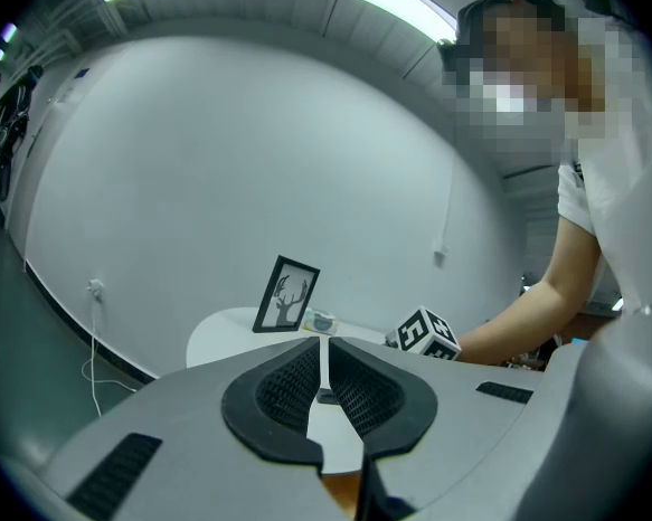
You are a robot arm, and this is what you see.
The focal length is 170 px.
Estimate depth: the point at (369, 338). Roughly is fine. About 70 cm.
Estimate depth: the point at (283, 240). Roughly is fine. About 71 cm.
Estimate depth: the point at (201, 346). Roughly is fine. About 24 cm.
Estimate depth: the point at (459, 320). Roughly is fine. About 108 cm.
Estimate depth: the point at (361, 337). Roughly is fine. About 67 cm.
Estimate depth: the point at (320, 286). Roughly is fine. About 76 cm.
